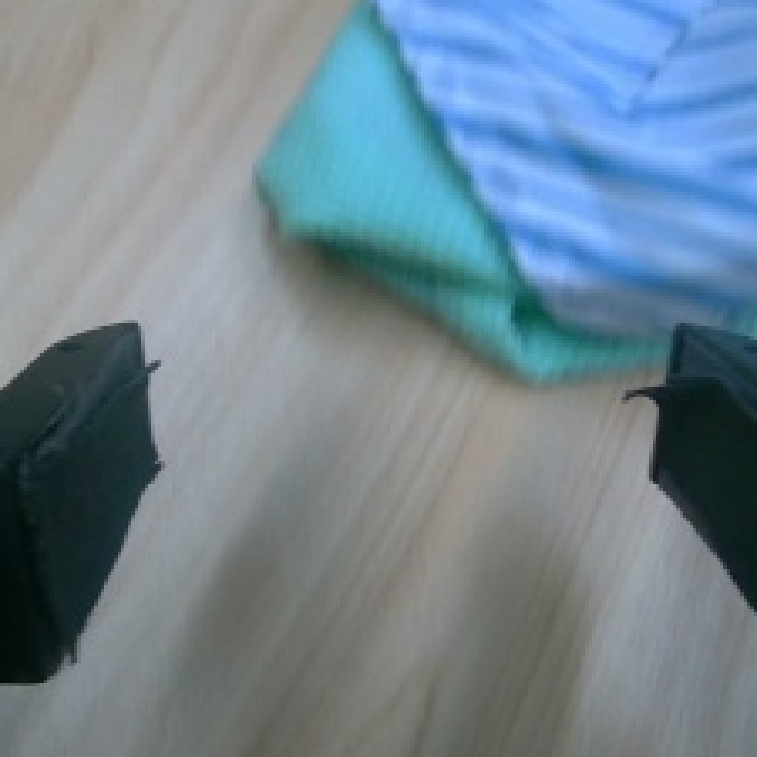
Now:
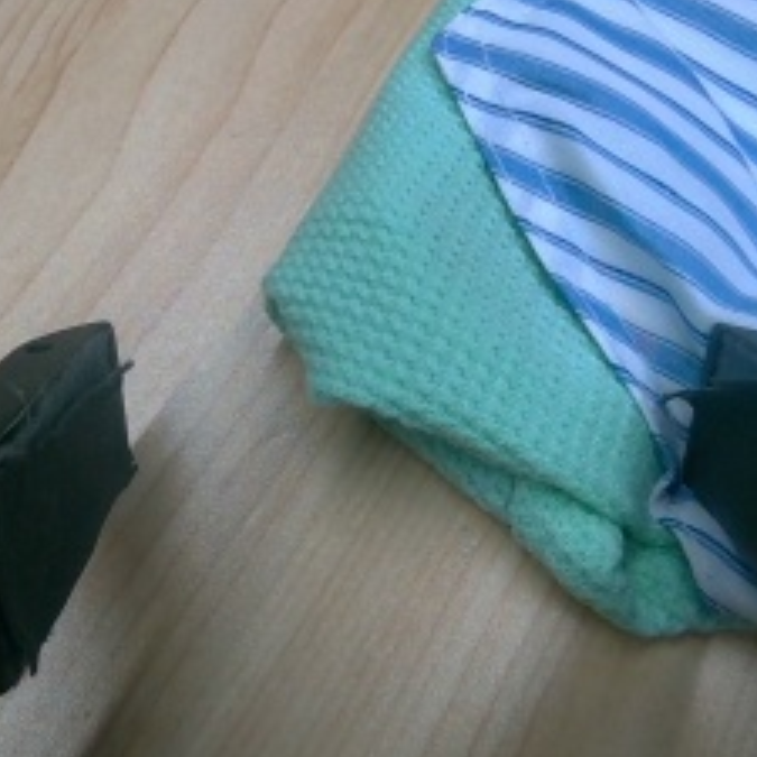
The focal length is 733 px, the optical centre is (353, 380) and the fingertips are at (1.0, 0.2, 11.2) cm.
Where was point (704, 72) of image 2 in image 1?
[545, 14]
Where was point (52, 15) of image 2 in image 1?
[83, 8]
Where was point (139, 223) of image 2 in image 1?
[164, 148]
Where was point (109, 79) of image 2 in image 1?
[131, 55]
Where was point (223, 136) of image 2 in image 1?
[220, 87]
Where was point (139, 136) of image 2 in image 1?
[157, 91]
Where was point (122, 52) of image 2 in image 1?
[140, 36]
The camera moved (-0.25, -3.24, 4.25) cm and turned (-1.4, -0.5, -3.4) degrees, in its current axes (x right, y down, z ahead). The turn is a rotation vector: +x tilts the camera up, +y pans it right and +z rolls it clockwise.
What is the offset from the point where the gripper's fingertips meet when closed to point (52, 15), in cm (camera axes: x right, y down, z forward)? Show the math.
Same point in image 1: (83, 8)
Lens distortion: small
With the camera's turn undone = (83, 8) rotated by (1.4, 0.5, 3.4) degrees = (110, -29)
Disparity in x = 110 - 52 = 58 px
Pixels from centre = 110 - 353 = -243 px
Depth = (focal length · move right - pixels from centre · move ahead) / disparity = (733 · (-0.25) - (-243) · 4.25) / 58 = (-183.25 - (-1032.75)) / 58 = 849.5 / 58 = 14.6 cm
Right of the camera ≈ -6.1 cm
Down from the camera ≈ -7.4 cm
Offset = (right, down, depth) - fingertips = (-6.1, -7.4, 14.6) - (1.0, 0.2, 11.2) = (-7.1, -7.6, 3.4) cm
Between the fingers? no
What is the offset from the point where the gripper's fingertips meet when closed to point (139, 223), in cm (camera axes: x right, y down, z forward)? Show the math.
Same point in image 1: (164, 148)
Lens distortion: small
With the camera's turn undone = (164, 148) rotated by (1.4, 0.5, 3.4) degrees = (184, 118)
Disparity in y = 118 - 223 = -105 px
Pixels from centre = 118 - 380 = -262 px
Depth = (focal length · move down - pixels from centre · move ahead) / disparity = (733 · (-3.24) - (-262) · 4.25) / (-105) = (-2374.92 - (-1113.5)) / (-105) = -1261.42 / (-105) = 12.0 cm
Right of the camera = (x - centre x) · depth / focal length = (139 - 353) · 12.0 / 733 = -3.5 cm
Down from the camera = (y - centre y) · depth / focal length = (223 - 380) · 12.0 / 733 = -2.6 cm
Offset = (right, down, depth) - fingertips = (-3.5, -2.6, 12.0) - (1.0, 0.2, 11.2) = (-4.5, -2.8, 0.8) cm
Between the fingers? no
